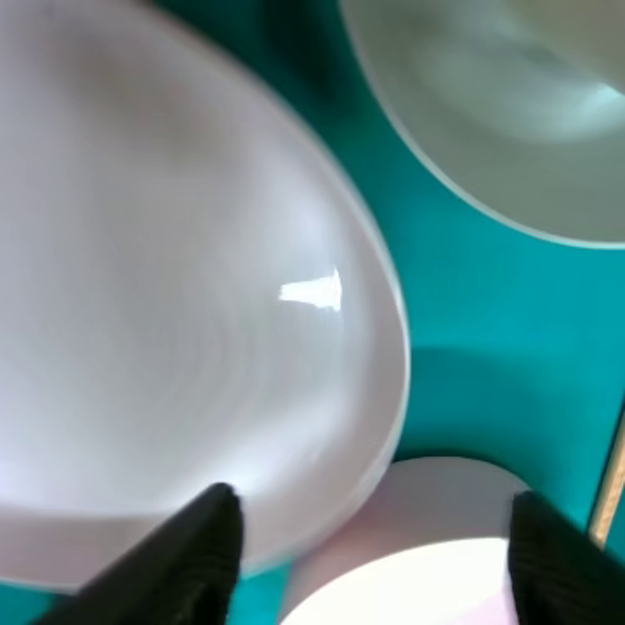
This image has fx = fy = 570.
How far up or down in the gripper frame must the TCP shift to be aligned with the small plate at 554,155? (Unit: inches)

up by 1.8

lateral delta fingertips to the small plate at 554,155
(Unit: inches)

right by 1.7

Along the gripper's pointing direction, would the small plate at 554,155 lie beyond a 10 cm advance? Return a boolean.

false

